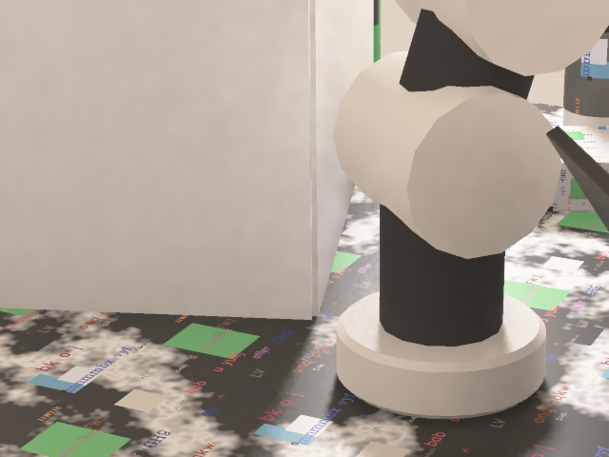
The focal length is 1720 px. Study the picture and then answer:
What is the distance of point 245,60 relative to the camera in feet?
3.446

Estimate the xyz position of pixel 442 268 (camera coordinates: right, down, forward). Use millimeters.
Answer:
(78, 23, 965)

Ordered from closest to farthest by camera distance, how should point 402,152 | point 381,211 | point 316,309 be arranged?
point 402,152 → point 381,211 → point 316,309

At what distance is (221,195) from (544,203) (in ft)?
0.744

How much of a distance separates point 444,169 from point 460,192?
17 mm

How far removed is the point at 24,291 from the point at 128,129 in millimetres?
136

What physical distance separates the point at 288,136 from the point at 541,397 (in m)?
0.224

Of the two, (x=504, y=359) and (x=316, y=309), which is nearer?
(x=504, y=359)

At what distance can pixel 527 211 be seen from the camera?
0.951m

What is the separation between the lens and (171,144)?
3.528ft

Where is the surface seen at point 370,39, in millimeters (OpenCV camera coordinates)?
(56, -160, 1453)

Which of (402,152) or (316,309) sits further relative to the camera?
(316,309)

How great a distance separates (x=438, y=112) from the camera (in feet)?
3.004

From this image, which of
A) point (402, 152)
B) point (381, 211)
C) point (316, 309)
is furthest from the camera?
point (316, 309)

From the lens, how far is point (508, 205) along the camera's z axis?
0.945 metres

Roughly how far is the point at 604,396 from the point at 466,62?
217mm

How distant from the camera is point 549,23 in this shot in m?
0.917

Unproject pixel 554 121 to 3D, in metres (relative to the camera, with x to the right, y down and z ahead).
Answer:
(0.218, -0.094, 1.504)

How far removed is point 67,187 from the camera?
109.4 cm

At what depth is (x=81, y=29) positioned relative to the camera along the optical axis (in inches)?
41.59

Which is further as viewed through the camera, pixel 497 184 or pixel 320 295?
pixel 320 295

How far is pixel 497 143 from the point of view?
92.9 cm
